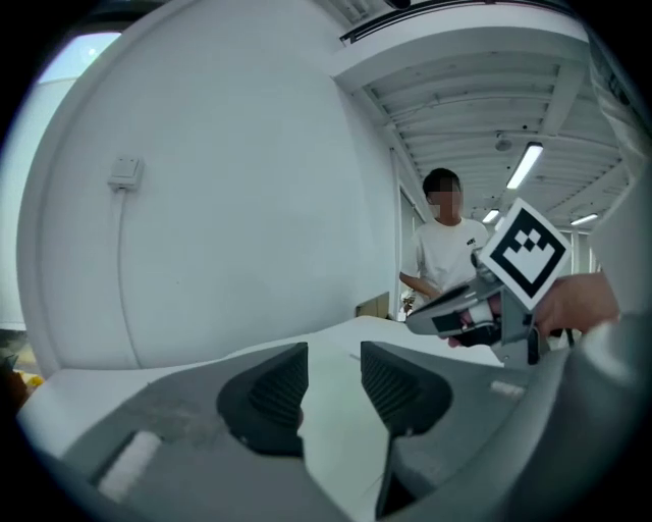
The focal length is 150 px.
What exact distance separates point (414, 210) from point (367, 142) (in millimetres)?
2486

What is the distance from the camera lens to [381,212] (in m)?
1.276

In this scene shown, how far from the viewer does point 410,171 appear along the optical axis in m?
1.966

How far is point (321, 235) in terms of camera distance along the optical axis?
2.388ft

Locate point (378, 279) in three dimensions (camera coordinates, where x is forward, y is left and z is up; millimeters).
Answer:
(1270, -409, -128)

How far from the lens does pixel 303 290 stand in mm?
656

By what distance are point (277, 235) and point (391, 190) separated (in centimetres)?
145.0

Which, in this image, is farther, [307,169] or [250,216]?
[307,169]

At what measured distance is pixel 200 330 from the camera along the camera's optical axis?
1.162 ft

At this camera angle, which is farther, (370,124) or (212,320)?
(370,124)

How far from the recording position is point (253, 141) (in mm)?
438

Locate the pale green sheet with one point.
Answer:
[332,418]

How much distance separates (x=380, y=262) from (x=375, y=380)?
127.7 cm

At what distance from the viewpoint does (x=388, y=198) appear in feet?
4.643

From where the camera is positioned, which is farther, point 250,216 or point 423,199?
point 423,199

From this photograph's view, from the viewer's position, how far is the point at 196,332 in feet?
1.130

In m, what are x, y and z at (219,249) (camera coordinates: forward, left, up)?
(0.406, 0.337, 0.047)

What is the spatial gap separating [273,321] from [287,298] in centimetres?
10.7
